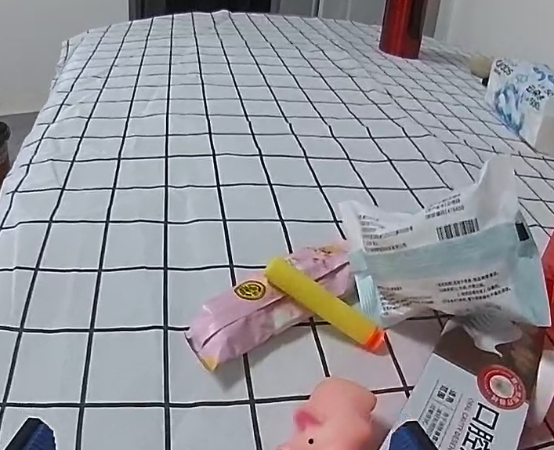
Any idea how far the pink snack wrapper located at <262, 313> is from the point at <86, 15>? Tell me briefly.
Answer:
Looks like 215.1 centimetres.
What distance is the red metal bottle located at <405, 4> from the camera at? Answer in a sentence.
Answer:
The camera is 74.6 centimetres from the red metal bottle located at <405, 4>.
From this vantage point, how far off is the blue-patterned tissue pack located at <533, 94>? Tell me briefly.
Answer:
Estimated at 51.7 centimetres.
